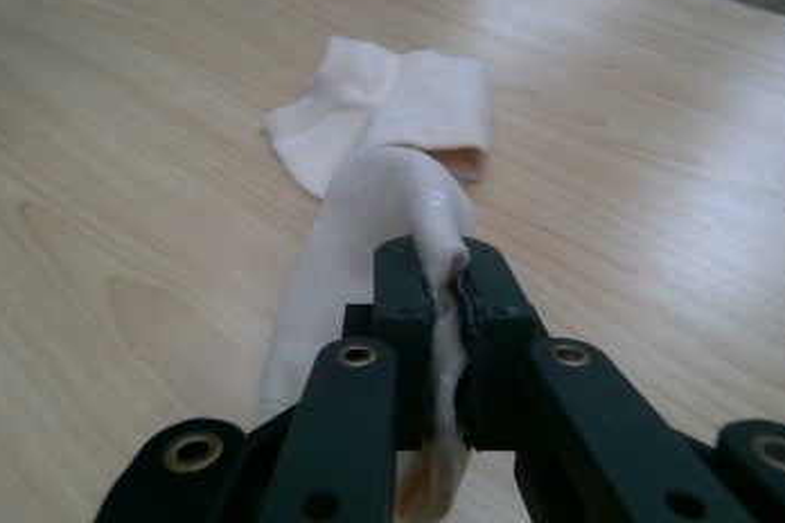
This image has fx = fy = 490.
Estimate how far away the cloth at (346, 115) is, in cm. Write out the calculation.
Actual span ≈ 10.6 cm
Endpoints: (264, 125), (488, 99)
Span in the image = √((488 - 264)² + (125 - 99)²) = 226 px
Distance = focal length · actual span / span in the image = 490 · 10.6 / 226 = 23.0 cm
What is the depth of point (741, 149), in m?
0.25
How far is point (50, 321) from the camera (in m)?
0.16
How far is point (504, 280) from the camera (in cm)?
8.6
